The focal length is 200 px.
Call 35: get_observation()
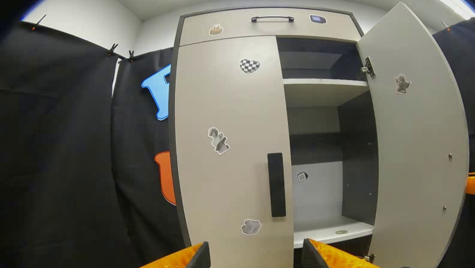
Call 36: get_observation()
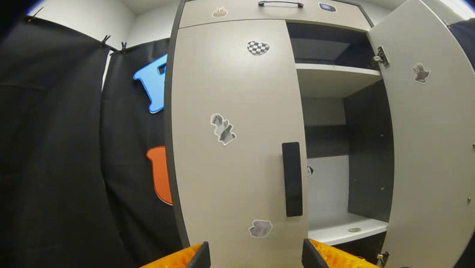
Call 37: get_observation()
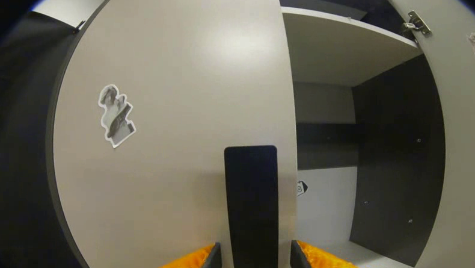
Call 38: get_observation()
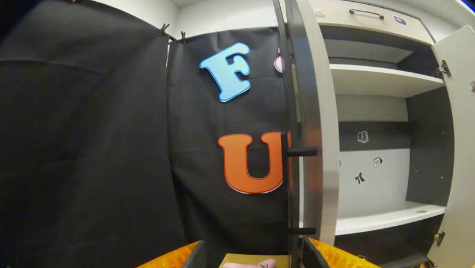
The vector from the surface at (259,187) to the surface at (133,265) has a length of 709 millimeters.
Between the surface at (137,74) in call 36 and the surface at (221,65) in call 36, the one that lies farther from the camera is the surface at (137,74) in call 36.
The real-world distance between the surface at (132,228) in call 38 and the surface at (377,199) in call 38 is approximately 973 millimeters.
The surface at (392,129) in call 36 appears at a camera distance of 346 millimeters.
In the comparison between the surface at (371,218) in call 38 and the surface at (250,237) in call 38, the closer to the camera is the surface at (371,218) in call 38.
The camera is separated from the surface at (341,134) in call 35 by 646 millimeters.
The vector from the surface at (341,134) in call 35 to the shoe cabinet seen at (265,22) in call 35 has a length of 510 millimeters.
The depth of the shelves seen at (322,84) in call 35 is 427 millimeters.
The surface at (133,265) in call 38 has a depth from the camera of 529 millimeters.
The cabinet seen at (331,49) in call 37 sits 262 millimeters from the camera.
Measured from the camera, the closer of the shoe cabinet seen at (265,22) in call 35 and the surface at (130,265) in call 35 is the shoe cabinet seen at (265,22) in call 35.
